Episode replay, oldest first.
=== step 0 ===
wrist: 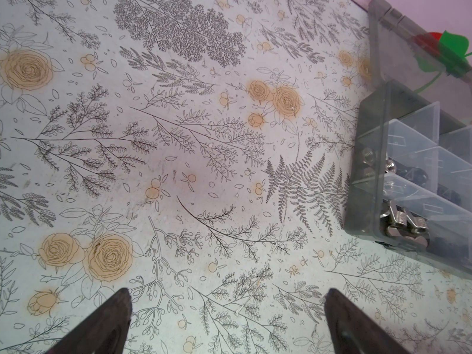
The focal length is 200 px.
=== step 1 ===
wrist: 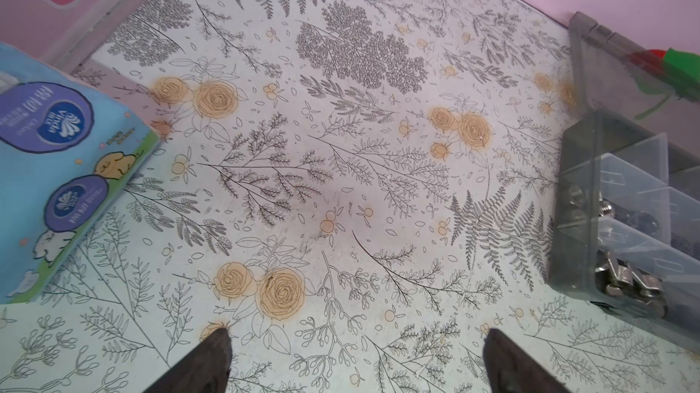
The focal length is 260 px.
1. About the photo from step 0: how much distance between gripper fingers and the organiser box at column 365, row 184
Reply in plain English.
The organiser box at column 365, row 184 is 23cm away.
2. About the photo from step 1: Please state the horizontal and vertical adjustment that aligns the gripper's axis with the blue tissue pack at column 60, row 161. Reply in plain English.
18cm to the left and 3cm up, then it's aligned.
